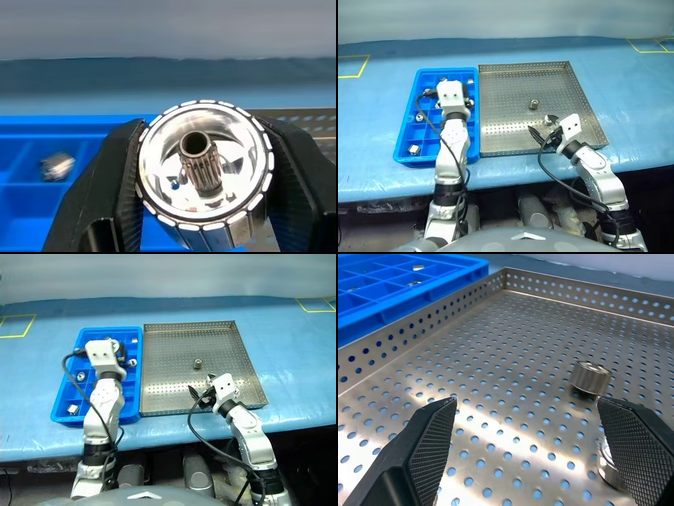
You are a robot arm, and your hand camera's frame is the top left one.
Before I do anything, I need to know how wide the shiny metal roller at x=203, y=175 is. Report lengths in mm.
32
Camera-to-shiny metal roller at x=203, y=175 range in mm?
77
